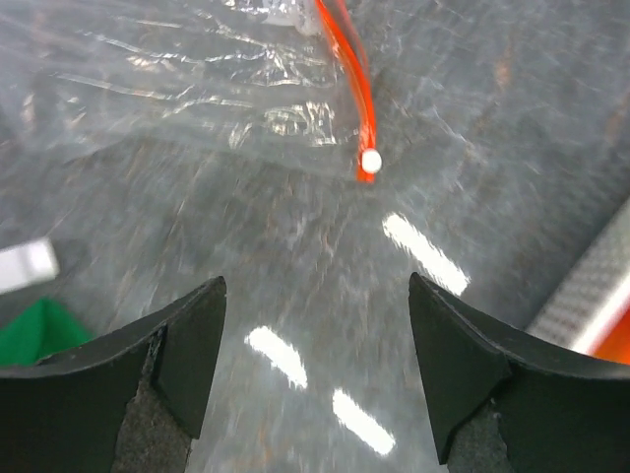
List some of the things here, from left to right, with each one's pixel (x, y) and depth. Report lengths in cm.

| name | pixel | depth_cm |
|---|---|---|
| white plastic object | [33, 262] | 27.5 |
| green object | [46, 328] | 29.0 |
| clear plastic bag | [257, 79] | 30.0 |
| white plastic object | [371, 161] | 28.8 |

